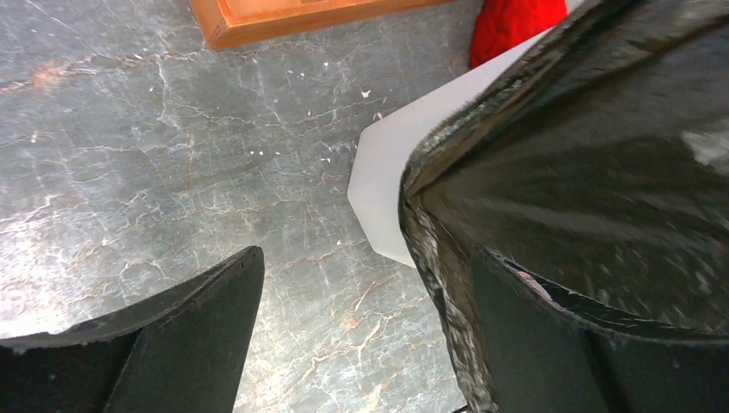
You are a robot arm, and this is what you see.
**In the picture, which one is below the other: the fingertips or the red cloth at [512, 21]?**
the fingertips

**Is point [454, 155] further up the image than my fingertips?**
yes

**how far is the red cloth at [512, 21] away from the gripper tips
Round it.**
around 37 centimetres

